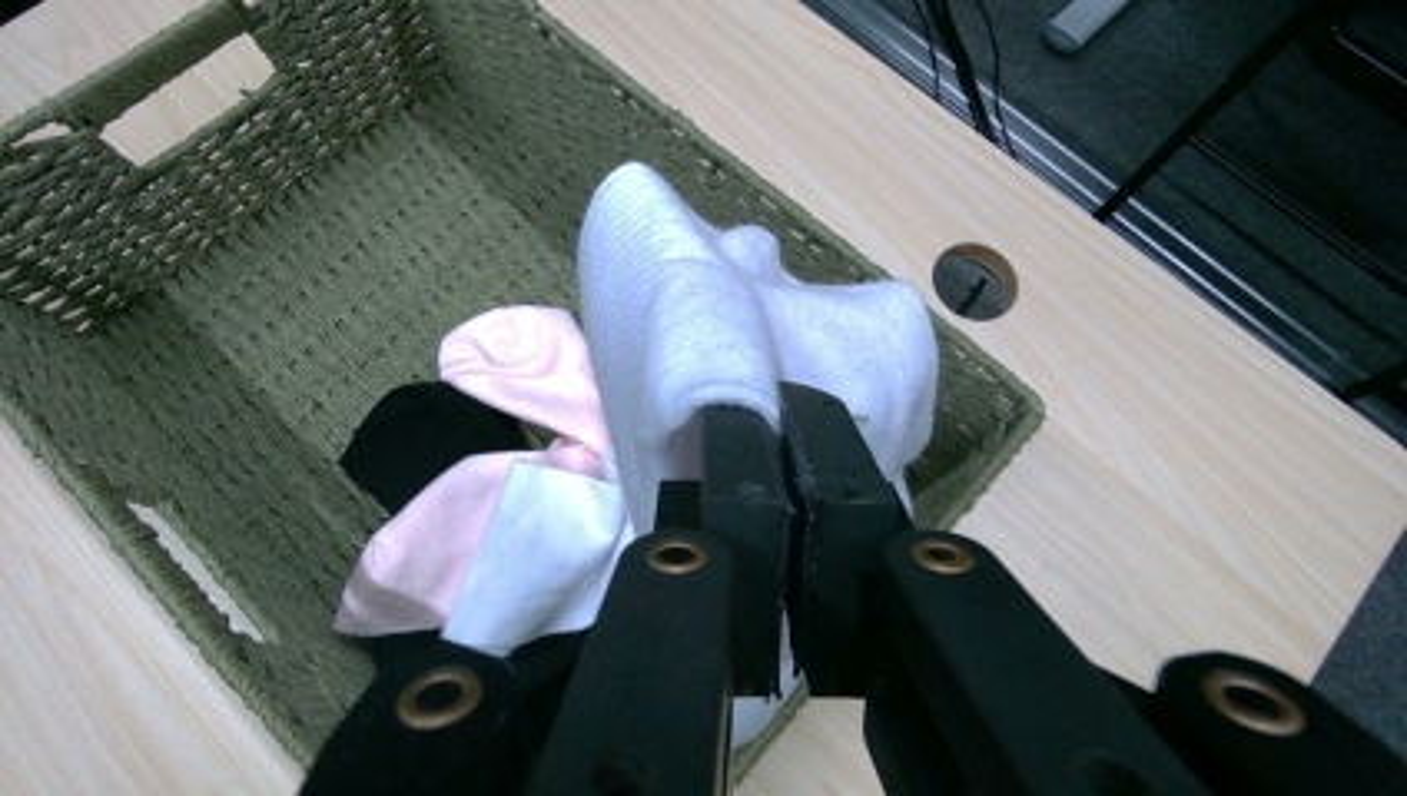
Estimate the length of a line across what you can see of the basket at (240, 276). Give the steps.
True size ≈ 25.8 cm
Opposite edges: (84, 504), (603, 64)
Apparent size = sqrt((603 - 84)^2 + (504 - 64)^2) = 680 px
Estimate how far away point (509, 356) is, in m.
0.375
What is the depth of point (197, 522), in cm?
29.9
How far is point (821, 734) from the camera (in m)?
0.336
